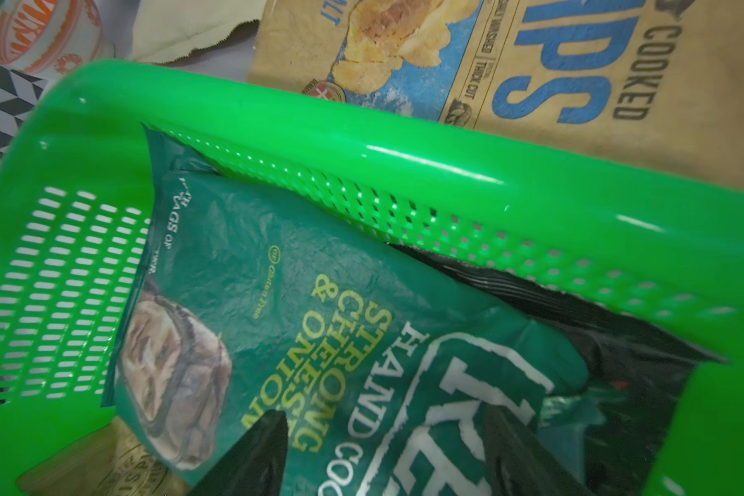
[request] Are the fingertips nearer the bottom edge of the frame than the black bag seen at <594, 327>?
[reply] Yes.
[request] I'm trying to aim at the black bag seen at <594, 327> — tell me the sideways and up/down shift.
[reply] 8.4 centimeters right and 2.0 centimeters up should do it.
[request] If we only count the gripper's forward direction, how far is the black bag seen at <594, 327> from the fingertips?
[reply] Estimated 2.0 centimeters.
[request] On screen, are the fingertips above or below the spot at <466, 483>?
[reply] In the photo, the fingertips are above the spot at <466, 483>.
